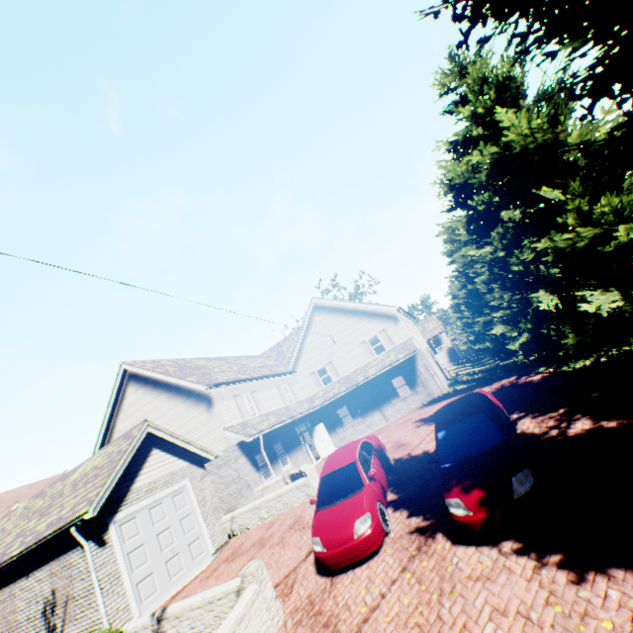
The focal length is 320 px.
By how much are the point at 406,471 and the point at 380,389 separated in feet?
45.2

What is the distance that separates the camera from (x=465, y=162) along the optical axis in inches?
535

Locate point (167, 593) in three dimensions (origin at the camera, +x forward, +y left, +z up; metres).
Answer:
(10.70, 5.03, -9.38)

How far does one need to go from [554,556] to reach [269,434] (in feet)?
54.3

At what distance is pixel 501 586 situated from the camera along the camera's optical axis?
5070mm

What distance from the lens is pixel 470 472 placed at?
656 cm

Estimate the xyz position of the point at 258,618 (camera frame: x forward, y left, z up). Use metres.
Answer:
(6.88, 1.26, -6.57)

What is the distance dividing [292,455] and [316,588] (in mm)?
13257

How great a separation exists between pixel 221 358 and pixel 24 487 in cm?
2829

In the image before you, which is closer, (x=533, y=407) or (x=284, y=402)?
(x=533, y=407)

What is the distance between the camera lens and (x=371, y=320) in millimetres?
24641

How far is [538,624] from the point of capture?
429cm

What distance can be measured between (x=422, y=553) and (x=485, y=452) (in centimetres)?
250

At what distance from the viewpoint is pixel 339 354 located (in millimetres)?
25422

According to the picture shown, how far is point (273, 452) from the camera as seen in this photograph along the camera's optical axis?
19.1 metres

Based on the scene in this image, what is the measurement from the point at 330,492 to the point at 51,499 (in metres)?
12.0

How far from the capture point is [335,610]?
6598mm

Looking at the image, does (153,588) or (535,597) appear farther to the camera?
(153,588)

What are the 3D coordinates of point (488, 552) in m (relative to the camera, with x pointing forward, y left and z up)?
(5.80, -3.15, -4.32)

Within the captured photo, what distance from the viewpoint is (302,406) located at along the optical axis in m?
23.7

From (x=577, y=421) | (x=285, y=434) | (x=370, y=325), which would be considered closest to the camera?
(x=577, y=421)

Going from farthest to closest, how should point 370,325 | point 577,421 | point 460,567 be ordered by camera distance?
1. point 370,325
2. point 577,421
3. point 460,567

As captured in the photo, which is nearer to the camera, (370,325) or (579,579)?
(579,579)
